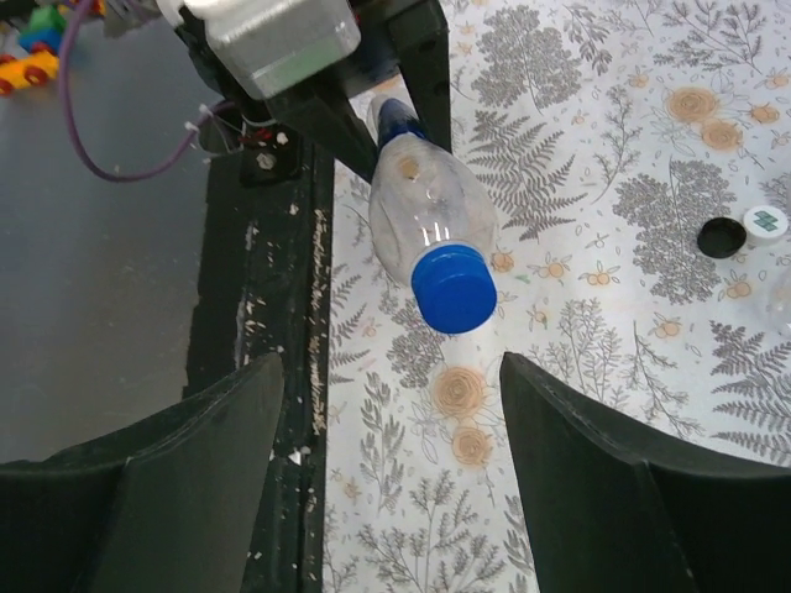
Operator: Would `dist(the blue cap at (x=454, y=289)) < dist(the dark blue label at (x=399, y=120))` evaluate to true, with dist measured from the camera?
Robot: Yes
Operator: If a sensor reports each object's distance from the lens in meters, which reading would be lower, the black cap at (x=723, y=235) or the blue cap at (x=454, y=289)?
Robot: The blue cap
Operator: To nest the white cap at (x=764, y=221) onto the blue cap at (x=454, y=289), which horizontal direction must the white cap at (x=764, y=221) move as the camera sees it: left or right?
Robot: Left
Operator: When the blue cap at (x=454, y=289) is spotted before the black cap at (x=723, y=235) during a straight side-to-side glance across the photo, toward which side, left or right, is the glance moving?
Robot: Right
